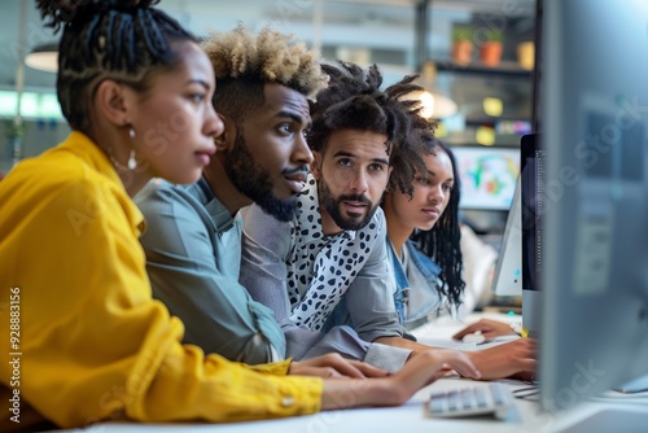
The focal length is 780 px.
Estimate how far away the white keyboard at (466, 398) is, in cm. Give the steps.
Opposite edges: (426, 403), (515, 405)
Real size ≈ 11.5 cm
Size in pixels = √((515 - 426)² + (405 - 403)²) = 89 px
Distance from the camera = focal length · real size / size in pixels = 780 · 11.5 / 89 = 100.8 cm
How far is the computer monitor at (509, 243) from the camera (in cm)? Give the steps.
Opposite edges: (520, 174), (519, 295)
Real size ≈ 30.5 cm
Size in pixels = √((520 - 519)² + (295 - 174)²) = 121 px
Distance from the camera = focal length · real size / size in pixels = 780 · 30.5 / 121 = 196.6 cm
